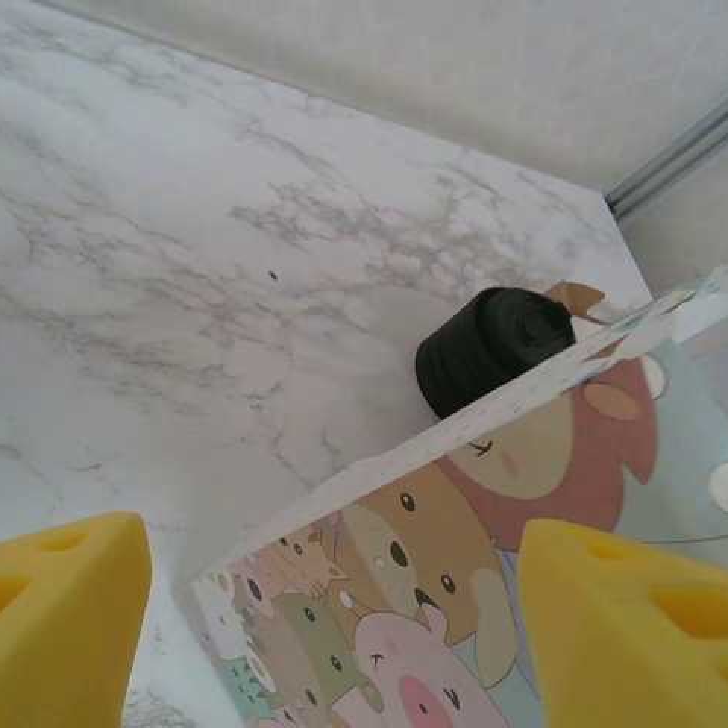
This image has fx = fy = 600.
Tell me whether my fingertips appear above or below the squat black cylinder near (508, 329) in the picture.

Below

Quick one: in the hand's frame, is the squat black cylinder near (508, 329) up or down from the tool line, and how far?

Down by 10.6 cm

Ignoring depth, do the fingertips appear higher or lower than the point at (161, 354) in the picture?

Lower

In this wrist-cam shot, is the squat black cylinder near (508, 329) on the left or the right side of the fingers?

Right

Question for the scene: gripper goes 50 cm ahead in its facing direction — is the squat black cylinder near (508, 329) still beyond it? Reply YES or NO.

NO

